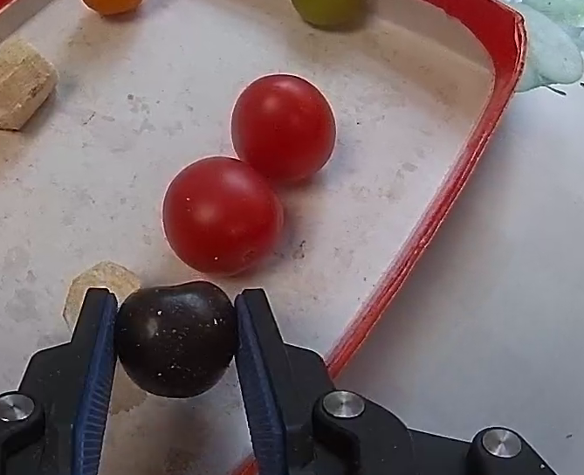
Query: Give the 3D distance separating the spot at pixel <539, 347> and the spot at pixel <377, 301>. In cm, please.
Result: 5.9 cm
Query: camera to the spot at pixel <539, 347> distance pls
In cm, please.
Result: 14.4 cm
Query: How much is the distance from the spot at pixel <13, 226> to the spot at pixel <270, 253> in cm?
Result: 8.5 cm
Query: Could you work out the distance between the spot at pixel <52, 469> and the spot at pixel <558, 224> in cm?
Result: 15.7 cm
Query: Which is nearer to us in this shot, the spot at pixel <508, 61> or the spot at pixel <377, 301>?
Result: the spot at pixel <377, 301>
